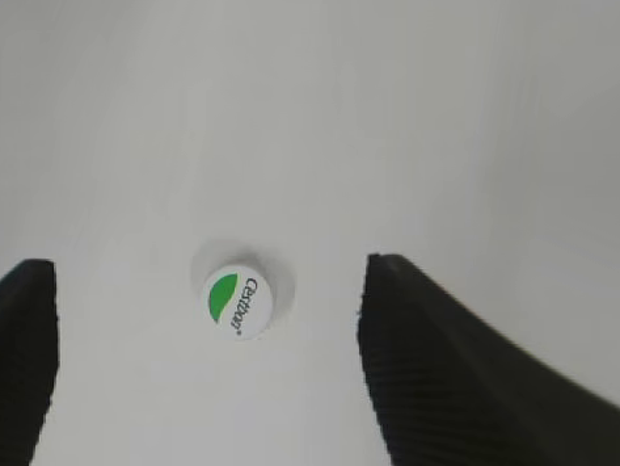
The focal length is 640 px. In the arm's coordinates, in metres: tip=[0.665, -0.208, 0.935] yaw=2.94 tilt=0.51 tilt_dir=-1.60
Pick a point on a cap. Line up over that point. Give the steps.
Cap: at (236, 302)
Where the gripper would land: (237, 259)
Gap right in the picture ≈ -0.001 m
Gap up in the picture ≈ -0.017 m
Picture right, in the arm's axes = (cos(yaw), sin(yaw)) = (cos(2.94), sin(2.94)) = (-0.980, 0.200)
Picture up, in the arm's axes = (-sin(yaw), cos(yaw)) = (-0.200, -0.980)
Move = gap right · picture right + gap up · picture up = -0.001 · (-0.980, 0.200) + (-0.017) · (-0.200, -0.980) = (0.004, 0.016) m
New position = tip + move = (0.665, -0.208) + (0.004, 0.016) = (0.669, -0.192) m
Length of the move = √(0.004² + 0.016²) = 0.016 m
Lined up to begin with (within 0.02 m)? 0.016 < 0.02, so yes
